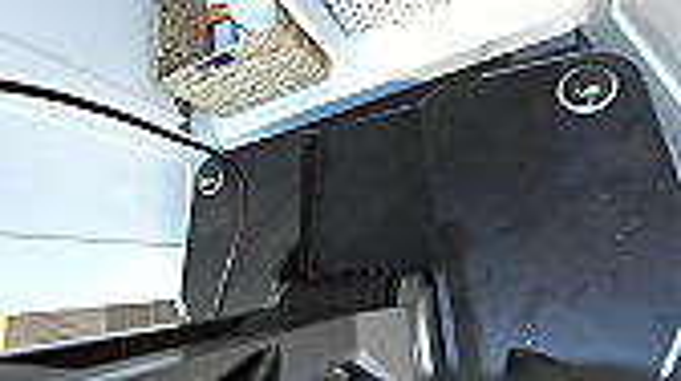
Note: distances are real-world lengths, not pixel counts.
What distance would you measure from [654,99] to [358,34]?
0.54m

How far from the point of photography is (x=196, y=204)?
622 mm

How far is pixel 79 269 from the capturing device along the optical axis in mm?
565

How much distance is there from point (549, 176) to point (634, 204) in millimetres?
77

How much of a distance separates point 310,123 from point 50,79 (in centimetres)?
49.9

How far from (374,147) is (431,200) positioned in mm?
141

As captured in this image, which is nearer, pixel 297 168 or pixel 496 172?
pixel 496 172

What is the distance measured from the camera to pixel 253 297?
510 millimetres

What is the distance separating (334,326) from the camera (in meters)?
0.23

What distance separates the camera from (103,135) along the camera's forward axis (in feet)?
2.10

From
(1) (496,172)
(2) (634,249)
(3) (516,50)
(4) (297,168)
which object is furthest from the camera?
(3) (516,50)

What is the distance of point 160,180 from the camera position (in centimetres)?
72.5

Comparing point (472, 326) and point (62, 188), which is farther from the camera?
point (62, 188)

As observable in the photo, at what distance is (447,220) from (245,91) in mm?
547

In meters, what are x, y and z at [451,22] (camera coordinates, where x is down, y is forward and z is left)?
(-0.332, 0.683, -0.234)

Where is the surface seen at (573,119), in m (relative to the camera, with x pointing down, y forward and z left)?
(-0.081, 0.386, -0.266)

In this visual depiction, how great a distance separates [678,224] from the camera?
322 millimetres

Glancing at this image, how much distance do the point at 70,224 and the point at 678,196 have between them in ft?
2.57

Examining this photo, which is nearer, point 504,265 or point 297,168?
point 504,265

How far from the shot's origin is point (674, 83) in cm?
43.5

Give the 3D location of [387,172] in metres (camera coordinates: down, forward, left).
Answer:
(-0.031, 0.513, -0.081)

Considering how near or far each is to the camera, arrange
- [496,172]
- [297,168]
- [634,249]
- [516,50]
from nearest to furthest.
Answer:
[634,249] < [496,172] < [297,168] < [516,50]

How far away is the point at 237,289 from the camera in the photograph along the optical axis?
0.53 metres
